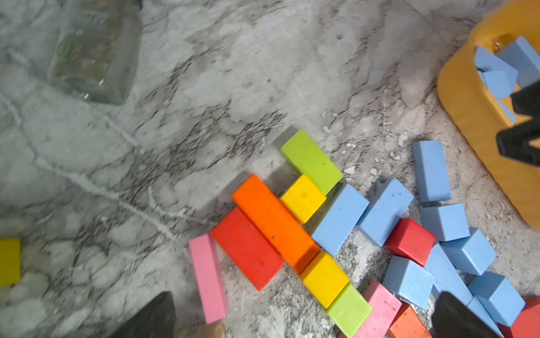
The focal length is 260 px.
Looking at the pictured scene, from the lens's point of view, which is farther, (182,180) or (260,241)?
(182,180)

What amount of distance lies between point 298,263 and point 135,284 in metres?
0.133

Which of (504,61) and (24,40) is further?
(504,61)

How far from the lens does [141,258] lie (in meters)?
0.233

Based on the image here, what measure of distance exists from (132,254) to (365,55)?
290mm

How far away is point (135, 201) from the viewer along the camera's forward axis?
0.782 feet

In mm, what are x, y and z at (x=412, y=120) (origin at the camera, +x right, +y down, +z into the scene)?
(158, -50, 273)

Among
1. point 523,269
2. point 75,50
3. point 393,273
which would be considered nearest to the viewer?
point 75,50

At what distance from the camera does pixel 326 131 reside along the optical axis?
26.2cm

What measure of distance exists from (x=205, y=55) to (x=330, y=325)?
0.264m

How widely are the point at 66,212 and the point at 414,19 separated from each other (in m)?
0.397

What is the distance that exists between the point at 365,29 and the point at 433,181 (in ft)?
0.571

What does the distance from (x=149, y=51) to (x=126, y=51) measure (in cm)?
3.0

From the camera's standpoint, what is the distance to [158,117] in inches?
9.84

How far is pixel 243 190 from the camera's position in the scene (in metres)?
0.233

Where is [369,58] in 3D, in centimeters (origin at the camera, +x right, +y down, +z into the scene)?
(11.3, -11.7, 27.9)

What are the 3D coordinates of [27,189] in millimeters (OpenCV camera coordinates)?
(-191, 14, 233)

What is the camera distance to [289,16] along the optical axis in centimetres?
27.7

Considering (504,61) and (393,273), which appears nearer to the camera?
(393,273)

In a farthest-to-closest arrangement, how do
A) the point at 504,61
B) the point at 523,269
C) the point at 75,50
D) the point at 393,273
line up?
the point at 504,61, the point at 523,269, the point at 393,273, the point at 75,50

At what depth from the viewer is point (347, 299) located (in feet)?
0.698

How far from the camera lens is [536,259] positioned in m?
0.262

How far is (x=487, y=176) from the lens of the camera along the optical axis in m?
0.271
